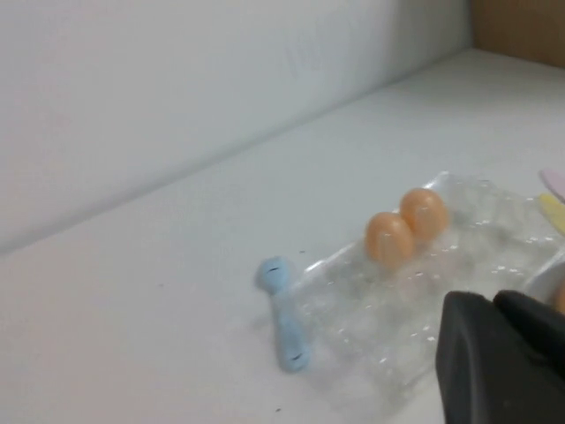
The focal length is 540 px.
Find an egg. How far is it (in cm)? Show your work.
Location: (425, 212)
Edge pixels: (410, 191), (439, 234)
Apparent span = √((439 − 410)² + (234 − 191)²) = 52 px
Physical span ≈ 5.0 cm
Distance = focal length × physical span / apparent span = 540 × 5.0 / 52 = 51.9 cm
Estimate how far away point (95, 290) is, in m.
0.616
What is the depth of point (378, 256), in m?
0.513
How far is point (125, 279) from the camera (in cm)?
61.9
